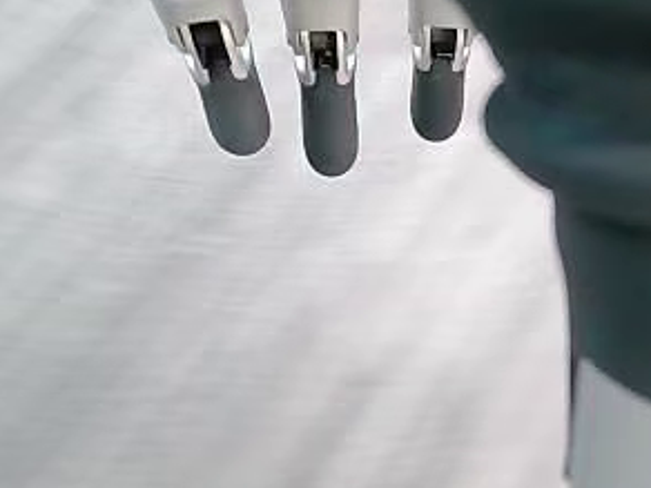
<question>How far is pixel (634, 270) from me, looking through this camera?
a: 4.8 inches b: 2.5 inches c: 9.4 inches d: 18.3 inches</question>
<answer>b: 2.5 inches</answer>
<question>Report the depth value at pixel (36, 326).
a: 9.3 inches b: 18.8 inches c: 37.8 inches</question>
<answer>b: 18.8 inches</answer>
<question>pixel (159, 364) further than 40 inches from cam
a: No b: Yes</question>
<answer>a: No</answer>
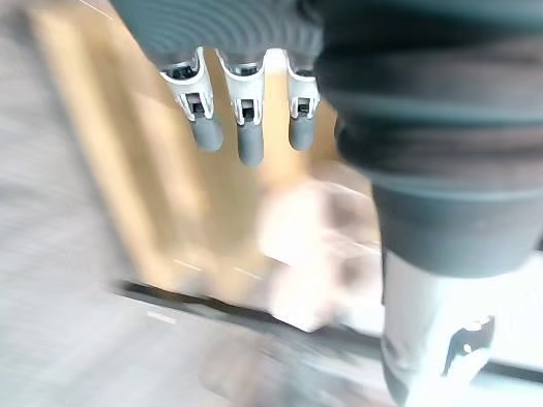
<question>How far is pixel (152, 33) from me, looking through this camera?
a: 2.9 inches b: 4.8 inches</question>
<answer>a: 2.9 inches</answer>
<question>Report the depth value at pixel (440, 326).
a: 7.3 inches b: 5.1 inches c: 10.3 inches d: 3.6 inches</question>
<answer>d: 3.6 inches</answer>
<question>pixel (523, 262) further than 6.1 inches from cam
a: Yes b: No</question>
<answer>b: No</answer>
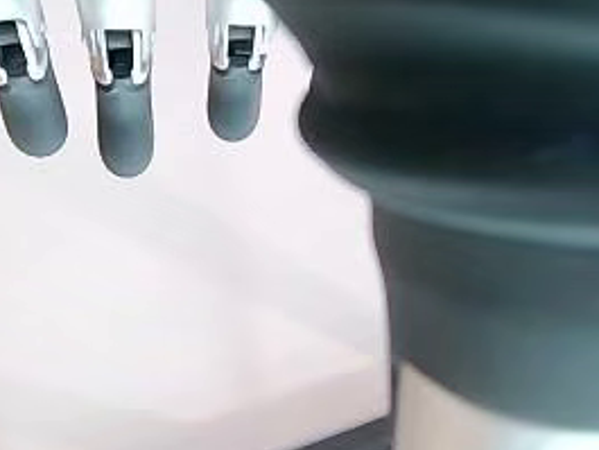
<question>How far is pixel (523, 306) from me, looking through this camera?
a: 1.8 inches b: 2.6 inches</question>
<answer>b: 2.6 inches</answer>
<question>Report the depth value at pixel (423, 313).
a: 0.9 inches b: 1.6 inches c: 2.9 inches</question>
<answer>c: 2.9 inches</answer>
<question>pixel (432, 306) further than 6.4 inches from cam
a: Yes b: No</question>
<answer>b: No</answer>
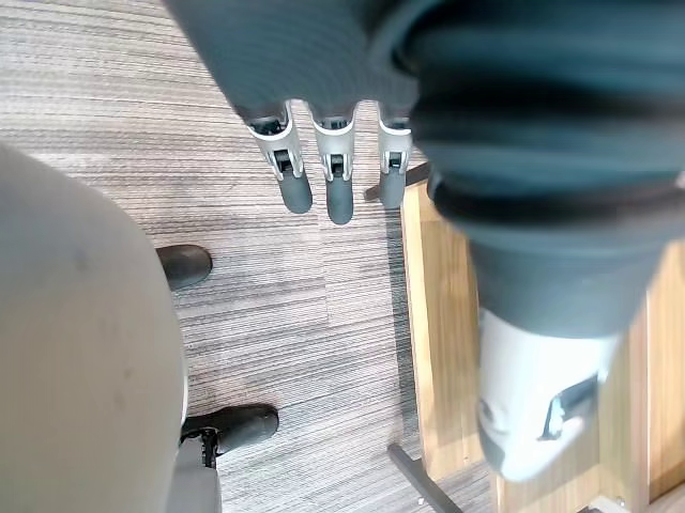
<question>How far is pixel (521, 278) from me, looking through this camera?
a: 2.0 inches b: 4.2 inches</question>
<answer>a: 2.0 inches</answer>
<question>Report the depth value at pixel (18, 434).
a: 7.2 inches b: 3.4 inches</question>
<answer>b: 3.4 inches</answer>
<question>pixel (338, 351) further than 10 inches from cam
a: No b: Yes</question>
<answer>b: Yes</answer>
